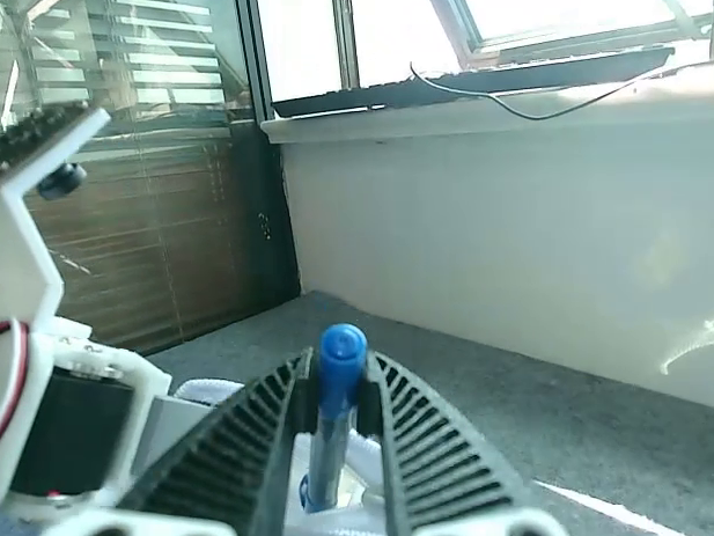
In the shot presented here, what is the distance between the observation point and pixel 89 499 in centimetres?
14.2

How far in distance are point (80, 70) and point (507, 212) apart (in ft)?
1.657

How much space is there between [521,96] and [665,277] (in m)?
0.191

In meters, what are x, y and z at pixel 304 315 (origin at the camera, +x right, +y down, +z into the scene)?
(-0.073, 0.067, 0.734)

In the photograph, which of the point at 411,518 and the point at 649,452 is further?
the point at 649,452

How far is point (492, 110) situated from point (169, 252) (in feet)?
1.500

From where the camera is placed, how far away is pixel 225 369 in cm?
60.5

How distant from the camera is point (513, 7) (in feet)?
2.880

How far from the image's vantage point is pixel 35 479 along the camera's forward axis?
13.2 cm

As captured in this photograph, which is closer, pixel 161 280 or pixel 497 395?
pixel 497 395

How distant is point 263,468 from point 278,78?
2.358 ft

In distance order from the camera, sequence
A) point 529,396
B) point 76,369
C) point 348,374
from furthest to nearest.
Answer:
point 529,396 > point 76,369 > point 348,374

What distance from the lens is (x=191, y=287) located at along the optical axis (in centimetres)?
72.5

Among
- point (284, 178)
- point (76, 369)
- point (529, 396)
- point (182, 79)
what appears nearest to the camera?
point (76, 369)

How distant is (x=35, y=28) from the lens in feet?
1.879

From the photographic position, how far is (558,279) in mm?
499

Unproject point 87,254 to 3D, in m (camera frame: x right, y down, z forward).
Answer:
(-0.323, -0.017, 0.637)

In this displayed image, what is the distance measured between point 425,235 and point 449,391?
0.615ft

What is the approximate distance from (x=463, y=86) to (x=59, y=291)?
40.6cm

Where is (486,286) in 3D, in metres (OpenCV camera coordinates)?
(0.141, 0.020, 0.563)

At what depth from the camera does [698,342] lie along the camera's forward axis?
1.395 feet

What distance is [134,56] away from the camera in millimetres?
642

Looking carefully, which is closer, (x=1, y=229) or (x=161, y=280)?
(x=1, y=229)
